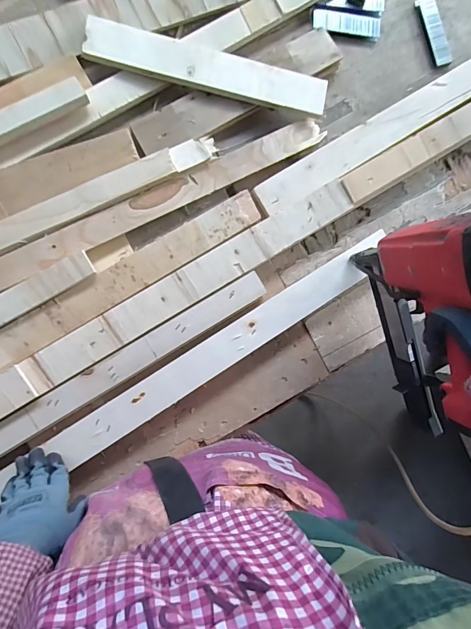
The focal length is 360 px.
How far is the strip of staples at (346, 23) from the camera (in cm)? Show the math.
Endpoints: (311, 16), (381, 28)
Actual size ≈ 10.6 cm
Apparent size = √((381 - 311)² + (28 - 16)²) = 71 px
Depth = focal length × actual size / apparent size = 360 × 10.6 / 71 = 53.7 cm
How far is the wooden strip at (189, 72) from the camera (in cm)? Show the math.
Endpoints: (85, 36), (325, 100)
Actual size ≈ 34.4 cm
Apparent size = √((325 - 85)² + (100 - 36)²) = 248 px
Depth = focal length × actual size / apparent size = 360 × 34.4 / 248 = 49.9 cm
